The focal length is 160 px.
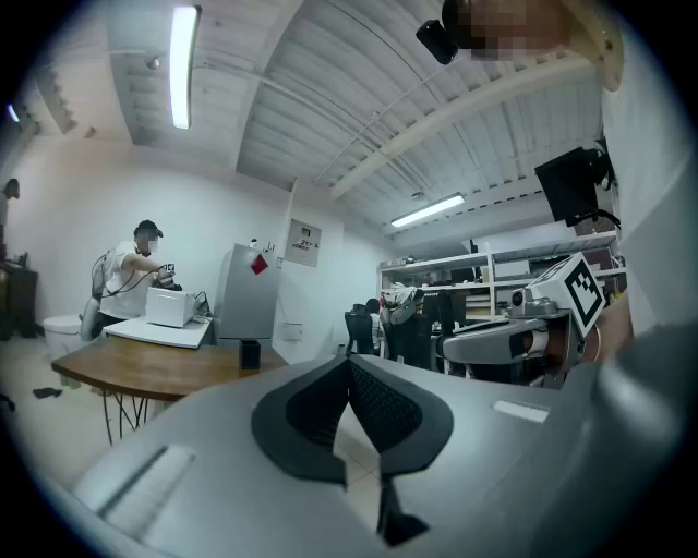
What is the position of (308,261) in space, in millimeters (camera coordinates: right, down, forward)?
(-565, -238, 2200)

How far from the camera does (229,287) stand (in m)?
1.228

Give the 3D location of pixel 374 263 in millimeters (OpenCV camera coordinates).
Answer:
(528, -320, 3424)

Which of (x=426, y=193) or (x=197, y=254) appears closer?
(x=197, y=254)

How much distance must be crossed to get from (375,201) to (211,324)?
9.851 ft

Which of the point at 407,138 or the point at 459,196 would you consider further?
the point at 459,196

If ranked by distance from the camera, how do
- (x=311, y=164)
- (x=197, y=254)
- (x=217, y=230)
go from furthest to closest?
(x=311, y=164), (x=217, y=230), (x=197, y=254)

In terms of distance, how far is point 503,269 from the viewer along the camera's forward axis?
2.391m

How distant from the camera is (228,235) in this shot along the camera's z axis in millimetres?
1757

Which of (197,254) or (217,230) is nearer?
(197,254)

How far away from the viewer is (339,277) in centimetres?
252.8

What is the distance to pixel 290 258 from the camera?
2040 millimetres

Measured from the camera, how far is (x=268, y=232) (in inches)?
82.54

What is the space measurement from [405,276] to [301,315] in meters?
2.410

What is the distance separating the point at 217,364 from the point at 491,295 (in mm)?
2866

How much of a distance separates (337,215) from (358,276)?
3.825ft

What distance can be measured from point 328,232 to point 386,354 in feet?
6.140

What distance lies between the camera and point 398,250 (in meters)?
3.923

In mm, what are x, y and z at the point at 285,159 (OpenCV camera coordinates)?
(-884, -1638, 1895)

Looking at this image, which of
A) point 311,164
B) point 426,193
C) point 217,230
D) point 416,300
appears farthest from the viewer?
point 426,193

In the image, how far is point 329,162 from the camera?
1971mm

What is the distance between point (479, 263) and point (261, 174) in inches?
147.01

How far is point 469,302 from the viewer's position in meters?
2.150
